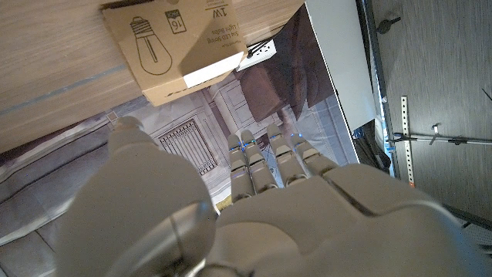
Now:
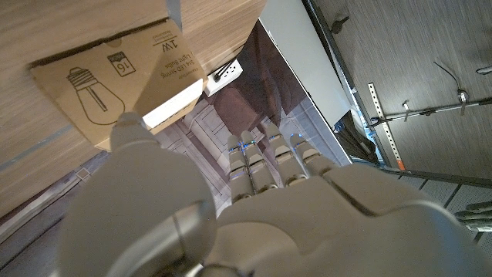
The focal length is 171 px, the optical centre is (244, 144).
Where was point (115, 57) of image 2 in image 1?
[171, 14]
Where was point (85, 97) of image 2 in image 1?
[142, 46]
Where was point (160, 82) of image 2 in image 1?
[205, 47]
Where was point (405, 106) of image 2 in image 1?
[435, 128]
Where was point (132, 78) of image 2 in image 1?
[182, 37]
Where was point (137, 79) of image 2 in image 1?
[186, 39]
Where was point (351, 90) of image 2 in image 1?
[381, 99]
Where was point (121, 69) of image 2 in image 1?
[174, 27]
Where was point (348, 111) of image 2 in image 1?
[372, 120]
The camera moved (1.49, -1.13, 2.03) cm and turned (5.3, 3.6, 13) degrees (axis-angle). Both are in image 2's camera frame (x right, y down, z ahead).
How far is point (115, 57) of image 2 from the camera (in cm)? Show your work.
In image 1: (171, 14)
Lens distortion: small, but non-square pixels can throw off triangulation
Depth by eye ≈ 19.2 cm
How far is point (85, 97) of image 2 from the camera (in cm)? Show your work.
In image 1: (142, 46)
Lens distortion: small, but non-square pixels can throw off triangulation
Depth by eye ≈ 17.6 cm
